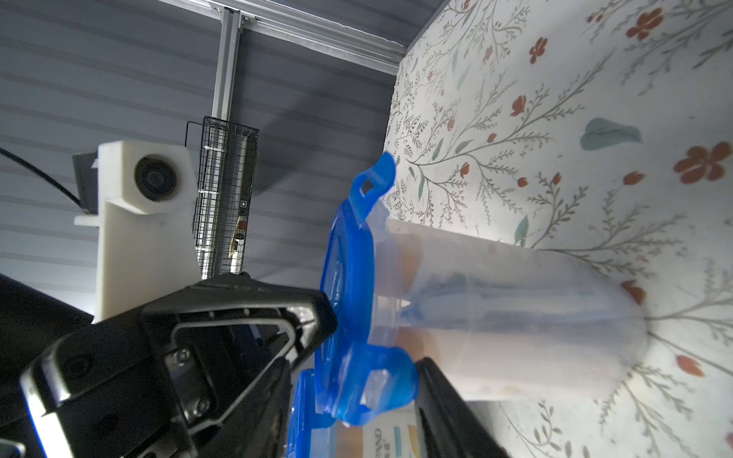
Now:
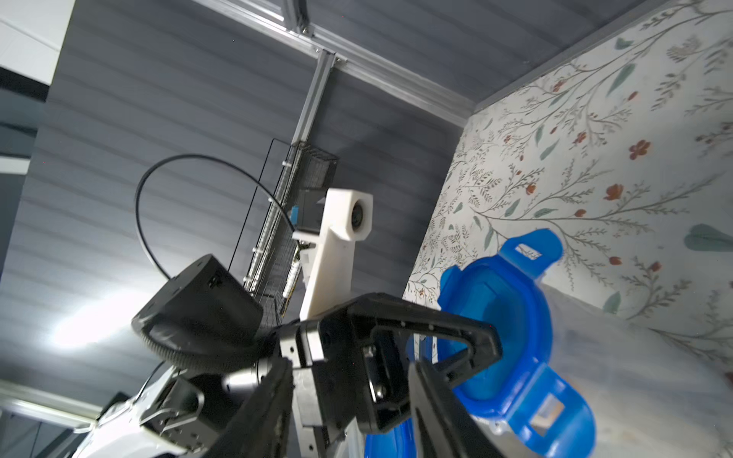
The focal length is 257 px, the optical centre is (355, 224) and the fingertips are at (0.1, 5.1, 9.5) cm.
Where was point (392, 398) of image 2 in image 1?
[215, 412]
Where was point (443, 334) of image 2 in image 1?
[261, 318]
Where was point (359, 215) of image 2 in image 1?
[167, 178]
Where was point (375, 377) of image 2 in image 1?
[191, 390]
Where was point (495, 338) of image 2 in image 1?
[322, 309]
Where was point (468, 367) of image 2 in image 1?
[294, 351]
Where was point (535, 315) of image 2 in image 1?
[358, 266]
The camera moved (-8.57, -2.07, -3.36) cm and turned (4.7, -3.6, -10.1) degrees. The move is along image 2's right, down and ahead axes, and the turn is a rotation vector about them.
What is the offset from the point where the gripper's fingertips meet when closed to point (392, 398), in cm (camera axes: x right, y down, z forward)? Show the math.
In image 1: (215, 412)
Lens distortion: small
With the camera's turn undone = (215, 412) rotated by (-4.7, 3.6, 10.1) degrees = (195, 411)
Parallax in x = 195 - 392 = -197 px
Pixels from centre = 195 - 355 = -160 px
Depth = (focal length × move right - pixels from centre × move ahead) / parallax = (257 × (-8.57) - (-160) × (-3.36)) / (-197) = (-2202.49 - 537.6) / (-197) = -2740.09 / (-197) = 13.9 cm
Right of the camera ≈ 2.0 cm
Down from the camera ≈ 8.8 cm
Offset = (right, down, depth) - fingertips = (2.0, 8.8, 13.9) - (0.1, 5.1, 9.5) = (1.9, 3.7, 4.4) cm
Would the fingertips close on that exact spot? no
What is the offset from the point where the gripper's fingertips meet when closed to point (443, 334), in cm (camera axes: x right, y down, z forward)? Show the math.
In image 1: (261, 318)
Lens distortion: small
With the camera's turn undone = (261, 318) rotated by (-4.7, 3.6, 10.1) degrees = (259, 323)
Parallax in x = 259 - 443 = -184 px
Pixels from centre = 259 - 355 = -96 px
Depth = (focal length × move right - pixels from centre × move ahead) / parallax = (257 × (-8.57) - (-96) × (-3.36)) / (-184) = (-2202.49 - 322.56) / (-184) = -2525.05 / (-184) = 13.7 cm
Right of the camera ≈ 4.7 cm
Down from the camera ≈ 5.4 cm
Offset = (right, down, depth) - fingertips = (4.7, 5.4, 13.7) - (0.1, 5.1, 9.5) = (4.6, 0.3, 4.2) cm
Would the fingertips close on that exact spot? no
